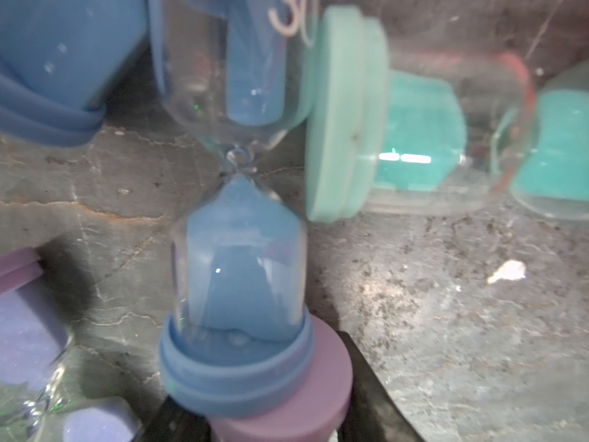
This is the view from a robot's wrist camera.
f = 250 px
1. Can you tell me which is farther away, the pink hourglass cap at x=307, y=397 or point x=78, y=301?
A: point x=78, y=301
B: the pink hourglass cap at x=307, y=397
A
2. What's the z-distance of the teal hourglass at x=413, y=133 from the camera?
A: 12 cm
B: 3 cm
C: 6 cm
C
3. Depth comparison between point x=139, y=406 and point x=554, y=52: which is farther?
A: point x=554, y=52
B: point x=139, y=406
B
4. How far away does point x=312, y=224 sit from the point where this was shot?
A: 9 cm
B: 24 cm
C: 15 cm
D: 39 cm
A
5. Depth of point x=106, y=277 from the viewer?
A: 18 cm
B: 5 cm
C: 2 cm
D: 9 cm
D
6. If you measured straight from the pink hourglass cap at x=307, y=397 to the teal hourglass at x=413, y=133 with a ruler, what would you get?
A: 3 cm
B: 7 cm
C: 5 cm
B
